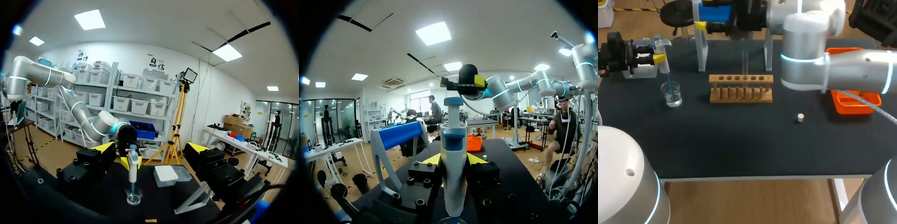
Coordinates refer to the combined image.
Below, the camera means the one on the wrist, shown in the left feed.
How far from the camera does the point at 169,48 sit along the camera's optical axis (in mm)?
2153

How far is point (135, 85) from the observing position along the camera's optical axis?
1.64m

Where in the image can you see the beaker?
[134, 196]

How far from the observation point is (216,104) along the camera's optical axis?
2548 mm

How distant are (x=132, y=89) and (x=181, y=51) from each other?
171.8 cm

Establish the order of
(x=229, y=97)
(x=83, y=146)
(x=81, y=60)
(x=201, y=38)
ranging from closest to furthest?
1. (x=201, y=38)
2. (x=83, y=146)
3. (x=81, y=60)
4. (x=229, y=97)

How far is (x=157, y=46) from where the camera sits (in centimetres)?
214.8

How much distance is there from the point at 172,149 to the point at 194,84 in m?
1.72

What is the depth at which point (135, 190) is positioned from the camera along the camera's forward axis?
294mm

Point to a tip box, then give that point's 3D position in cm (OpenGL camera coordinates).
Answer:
(167, 173), at (8.8, -35.5, -45.5)

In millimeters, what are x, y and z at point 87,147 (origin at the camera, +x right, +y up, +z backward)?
(-1193, -713, -1457)

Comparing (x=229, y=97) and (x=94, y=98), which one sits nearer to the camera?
(x=94, y=98)

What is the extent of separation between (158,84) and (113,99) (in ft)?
3.00

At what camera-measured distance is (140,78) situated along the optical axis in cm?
162.1

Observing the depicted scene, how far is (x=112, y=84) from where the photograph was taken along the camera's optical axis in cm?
157.7

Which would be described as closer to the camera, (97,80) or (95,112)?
(97,80)

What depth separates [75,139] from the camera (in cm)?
159.6

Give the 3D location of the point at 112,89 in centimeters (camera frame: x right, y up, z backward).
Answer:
(-67.5, 33.3, -158.4)

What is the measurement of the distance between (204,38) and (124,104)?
6.687ft
